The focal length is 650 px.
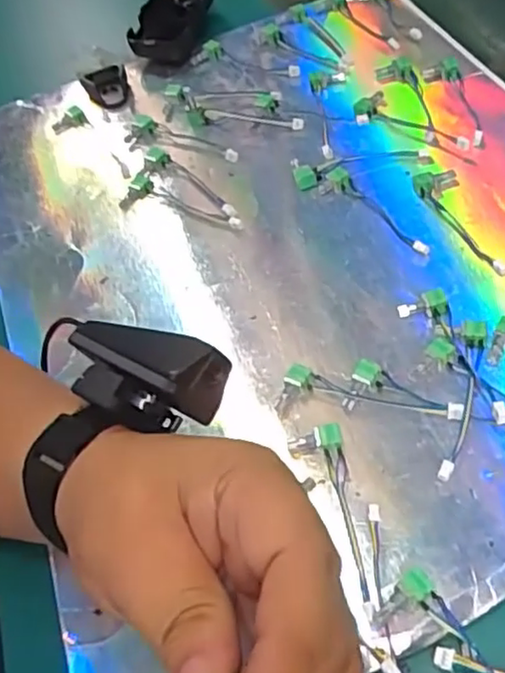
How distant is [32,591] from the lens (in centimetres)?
33.1

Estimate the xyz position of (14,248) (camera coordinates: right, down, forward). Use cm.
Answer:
(-16.3, -6.1, 45.5)

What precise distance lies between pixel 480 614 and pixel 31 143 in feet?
1.489

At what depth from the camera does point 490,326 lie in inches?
13.38

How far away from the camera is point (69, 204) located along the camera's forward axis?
0.471 metres

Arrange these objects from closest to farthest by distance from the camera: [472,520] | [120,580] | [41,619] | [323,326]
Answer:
[120,580], [472,520], [41,619], [323,326]

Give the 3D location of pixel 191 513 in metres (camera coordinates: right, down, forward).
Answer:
(-0.018, 0.052, 0.193)

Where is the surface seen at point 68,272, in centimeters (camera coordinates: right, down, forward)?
(-12.2, -4.3, 43.6)

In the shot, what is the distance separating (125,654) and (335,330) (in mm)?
193

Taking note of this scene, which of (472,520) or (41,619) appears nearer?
(472,520)

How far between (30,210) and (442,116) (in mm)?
307

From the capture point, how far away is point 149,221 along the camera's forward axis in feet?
1.484

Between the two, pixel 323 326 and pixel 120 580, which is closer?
pixel 120 580

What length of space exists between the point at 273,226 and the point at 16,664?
28.4cm

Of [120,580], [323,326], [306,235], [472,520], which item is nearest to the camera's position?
[120,580]

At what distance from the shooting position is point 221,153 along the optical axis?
0.474 metres

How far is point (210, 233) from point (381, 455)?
0.635 feet

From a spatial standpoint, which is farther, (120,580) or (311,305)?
(311,305)

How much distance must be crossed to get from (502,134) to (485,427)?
9.08 inches

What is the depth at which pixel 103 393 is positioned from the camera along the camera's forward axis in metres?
0.254

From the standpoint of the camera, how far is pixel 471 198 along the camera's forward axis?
0.413 m

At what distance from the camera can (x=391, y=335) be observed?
1.181ft

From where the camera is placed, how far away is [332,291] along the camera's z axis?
15.16 inches
